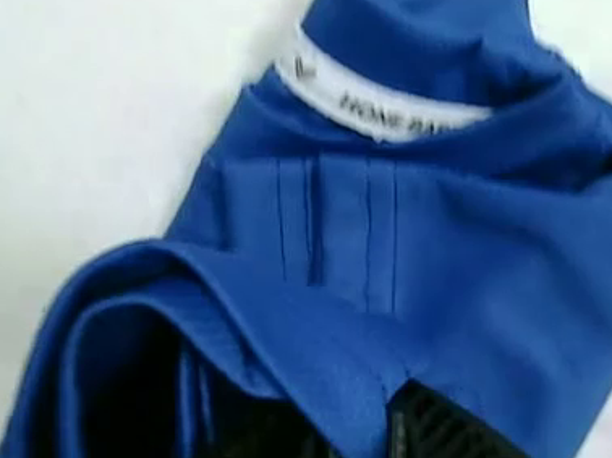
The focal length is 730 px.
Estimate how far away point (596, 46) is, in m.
0.186
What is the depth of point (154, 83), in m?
0.197
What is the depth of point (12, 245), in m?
0.208
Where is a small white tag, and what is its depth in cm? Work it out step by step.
Position in the image: (366, 107)
Opposite edges: (276, 58), (446, 130)
Size in pixels = sqrt((446 - 276)^2 + (130 - 58)^2) = 185 px
True size: about 4.8 cm
Distance = focal length * true size / size in pixels = 730 * 4.8 / 185 = 18.9 cm
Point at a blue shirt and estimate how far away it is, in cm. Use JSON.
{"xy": [554, 233], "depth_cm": 17.3}
